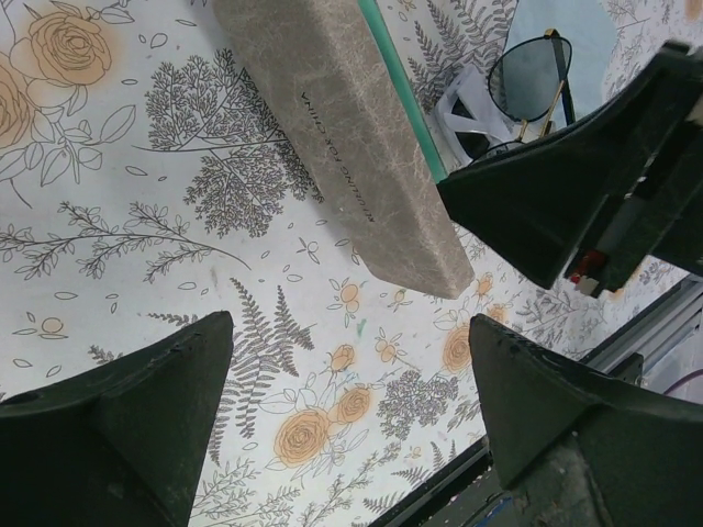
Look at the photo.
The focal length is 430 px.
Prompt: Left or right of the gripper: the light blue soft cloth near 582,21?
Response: It's right for the light blue soft cloth near 582,21.

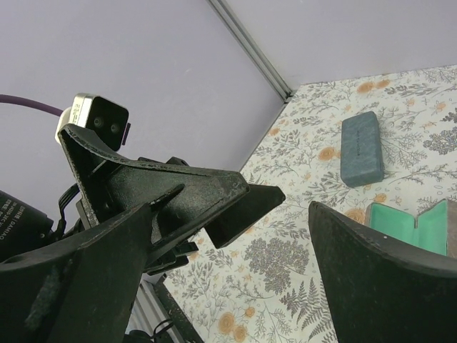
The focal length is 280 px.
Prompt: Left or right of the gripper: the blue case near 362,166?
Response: It's right for the blue case near 362,166.

